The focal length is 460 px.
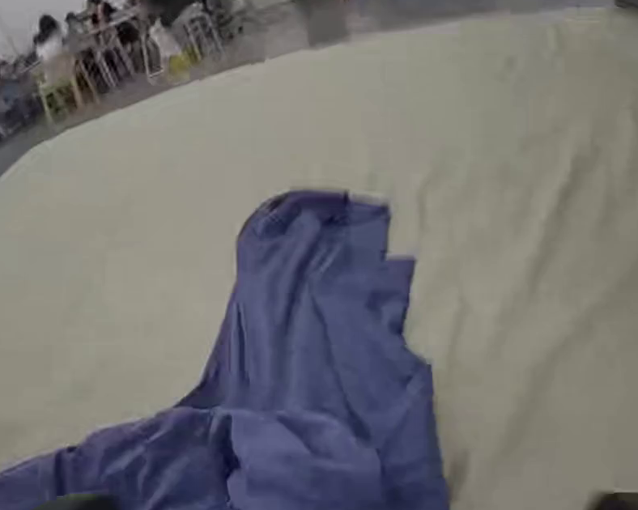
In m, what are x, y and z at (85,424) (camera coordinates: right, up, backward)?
(-0.223, -0.154, -0.380)

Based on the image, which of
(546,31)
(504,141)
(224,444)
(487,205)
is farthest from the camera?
(546,31)

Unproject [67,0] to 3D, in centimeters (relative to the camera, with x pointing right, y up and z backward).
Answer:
(-425.7, 432.3, -633.0)

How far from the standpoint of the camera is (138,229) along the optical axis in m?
0.645

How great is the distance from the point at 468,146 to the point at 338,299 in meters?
0.296

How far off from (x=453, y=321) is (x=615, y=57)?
2.323ft

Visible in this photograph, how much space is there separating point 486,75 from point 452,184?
1.201ft

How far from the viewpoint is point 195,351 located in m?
0.414

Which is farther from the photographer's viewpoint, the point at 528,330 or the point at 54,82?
the point at 54,82

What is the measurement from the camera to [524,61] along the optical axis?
2.487ft

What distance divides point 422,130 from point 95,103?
5.176 metres

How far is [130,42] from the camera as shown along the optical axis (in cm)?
500.0

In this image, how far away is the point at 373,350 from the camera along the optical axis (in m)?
0.351

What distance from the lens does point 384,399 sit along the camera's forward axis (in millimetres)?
316

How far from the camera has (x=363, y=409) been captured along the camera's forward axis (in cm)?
31.5

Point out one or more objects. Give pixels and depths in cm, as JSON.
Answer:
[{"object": "shirt", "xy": [311, 427], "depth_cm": 28.1}]

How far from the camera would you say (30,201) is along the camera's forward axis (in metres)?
0.964

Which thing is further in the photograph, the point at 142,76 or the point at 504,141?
the point at 142,76
